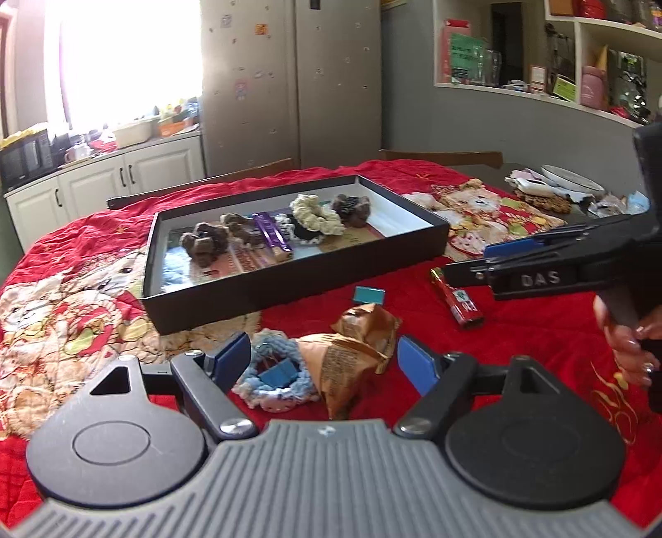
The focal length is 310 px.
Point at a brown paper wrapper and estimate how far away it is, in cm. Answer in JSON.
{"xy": [339, 361], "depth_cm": 17.6}
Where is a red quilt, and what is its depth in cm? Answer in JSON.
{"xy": [557, 331], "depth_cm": 22.2}
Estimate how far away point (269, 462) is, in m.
0.049
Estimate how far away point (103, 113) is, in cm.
149.1
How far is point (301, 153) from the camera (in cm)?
143.6
